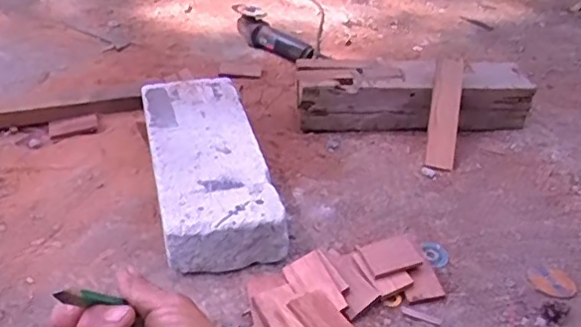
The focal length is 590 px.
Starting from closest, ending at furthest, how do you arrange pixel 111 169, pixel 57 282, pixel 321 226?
pixel 57 282, pixel 321 226, pixel 111 169

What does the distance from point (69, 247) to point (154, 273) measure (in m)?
0.17

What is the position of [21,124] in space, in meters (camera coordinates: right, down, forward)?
(-0.591, -0.086, 1.330)

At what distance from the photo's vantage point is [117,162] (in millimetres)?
1231

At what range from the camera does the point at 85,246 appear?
103.7 centimetres

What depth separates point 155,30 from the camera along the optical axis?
1.81m

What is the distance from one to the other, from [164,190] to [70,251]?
19.4cm

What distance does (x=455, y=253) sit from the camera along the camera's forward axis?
1.05 metres

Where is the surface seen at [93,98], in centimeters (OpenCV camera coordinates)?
(-45.1, -14.9, 137.8)

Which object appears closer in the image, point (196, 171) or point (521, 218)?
point (196, 171)

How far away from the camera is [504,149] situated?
1.36 metres

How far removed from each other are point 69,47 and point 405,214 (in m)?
1.06

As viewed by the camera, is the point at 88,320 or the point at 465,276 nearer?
the point at 88,320

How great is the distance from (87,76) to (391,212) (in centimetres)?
86.3

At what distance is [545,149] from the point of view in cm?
138.7

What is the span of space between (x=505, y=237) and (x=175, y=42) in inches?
43.20

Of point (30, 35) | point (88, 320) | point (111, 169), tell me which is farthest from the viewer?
point (30, 35)

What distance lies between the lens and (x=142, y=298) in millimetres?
349

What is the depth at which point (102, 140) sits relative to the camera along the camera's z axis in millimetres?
1299

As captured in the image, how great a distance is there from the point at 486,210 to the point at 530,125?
387 mm

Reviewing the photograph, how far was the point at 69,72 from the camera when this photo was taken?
153.7 centimetres

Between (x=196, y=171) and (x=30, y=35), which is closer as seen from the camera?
(x=196, y=171)

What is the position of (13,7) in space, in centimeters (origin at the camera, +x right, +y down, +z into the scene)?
(-86.1, -48.4, 188.6)
